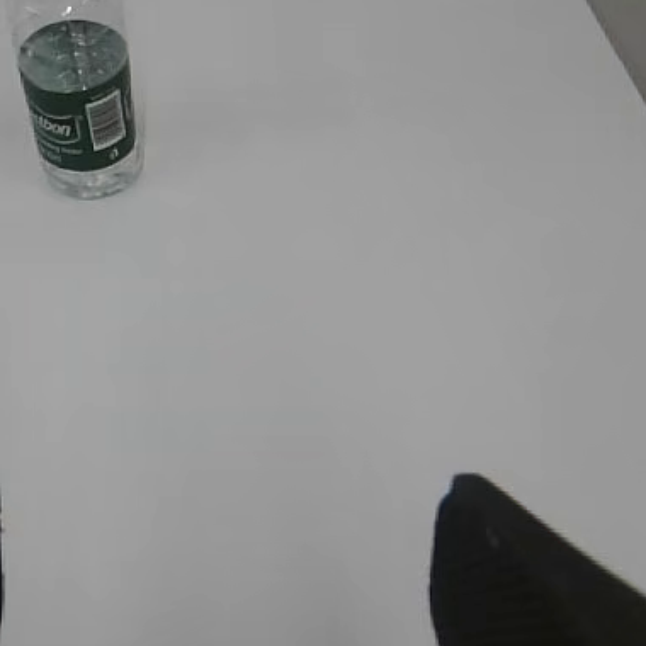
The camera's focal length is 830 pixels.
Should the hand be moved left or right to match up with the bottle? left
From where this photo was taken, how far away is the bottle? 42.0 cm
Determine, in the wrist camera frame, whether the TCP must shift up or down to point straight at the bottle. up
